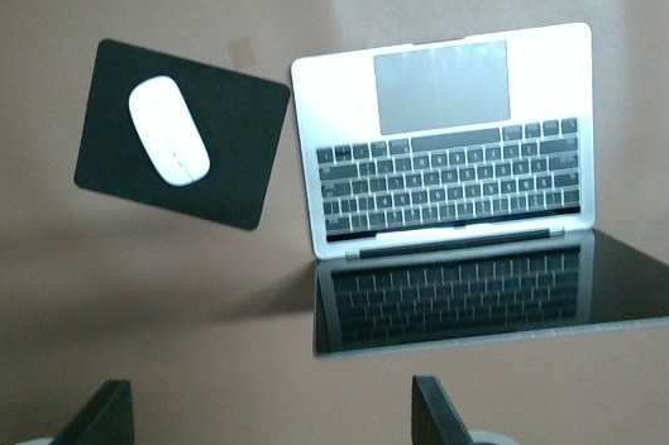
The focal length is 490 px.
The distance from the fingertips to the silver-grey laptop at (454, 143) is 40.4 centimetres.
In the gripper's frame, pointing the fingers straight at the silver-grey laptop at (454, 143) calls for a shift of 16.6 centimetres right and 9.6 centimetres up.
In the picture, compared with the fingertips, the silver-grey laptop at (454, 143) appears higher.
